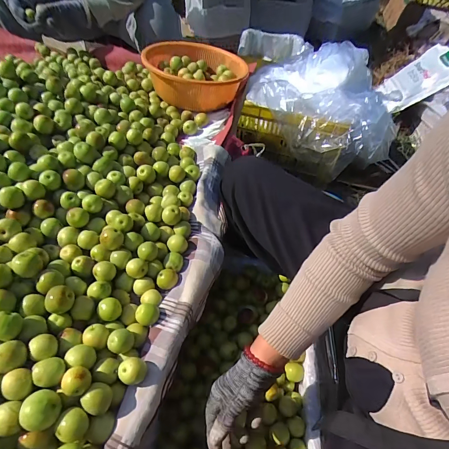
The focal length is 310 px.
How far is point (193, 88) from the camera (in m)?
0.781
